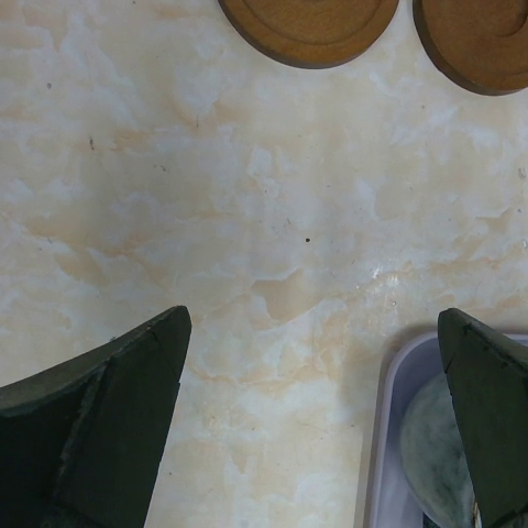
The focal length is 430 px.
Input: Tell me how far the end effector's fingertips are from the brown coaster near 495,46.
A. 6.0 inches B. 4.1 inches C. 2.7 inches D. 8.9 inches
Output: D.
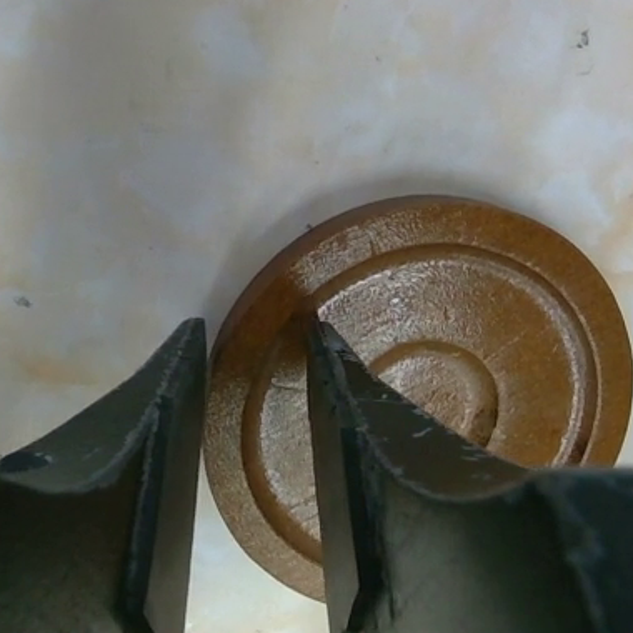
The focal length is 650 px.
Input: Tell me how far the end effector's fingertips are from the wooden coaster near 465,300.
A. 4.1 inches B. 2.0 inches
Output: B.
